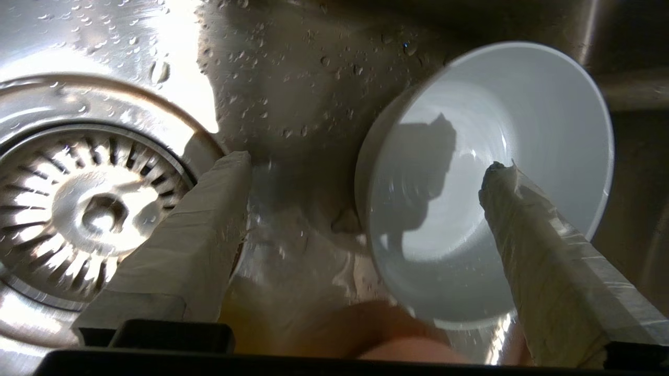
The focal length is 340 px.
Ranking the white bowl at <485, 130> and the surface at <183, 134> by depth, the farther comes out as the white bowl at <485, 130>.
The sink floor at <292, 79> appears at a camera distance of 15.0 cm.
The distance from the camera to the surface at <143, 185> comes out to 14.5 cm.
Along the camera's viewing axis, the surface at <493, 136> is 18.1 cm out.
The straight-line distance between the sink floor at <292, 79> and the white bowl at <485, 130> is 10.5 cm.
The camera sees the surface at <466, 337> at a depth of 21.5 cm.
